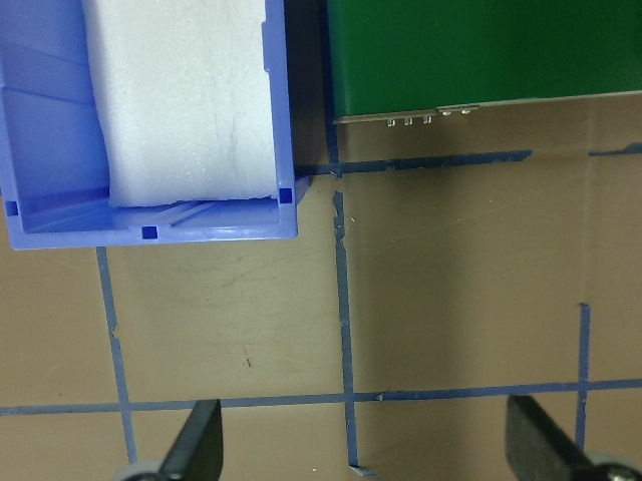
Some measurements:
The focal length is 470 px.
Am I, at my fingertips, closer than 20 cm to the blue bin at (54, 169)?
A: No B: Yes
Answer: A
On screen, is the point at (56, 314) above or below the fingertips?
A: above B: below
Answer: A
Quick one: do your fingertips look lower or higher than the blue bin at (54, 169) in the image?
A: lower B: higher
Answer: A
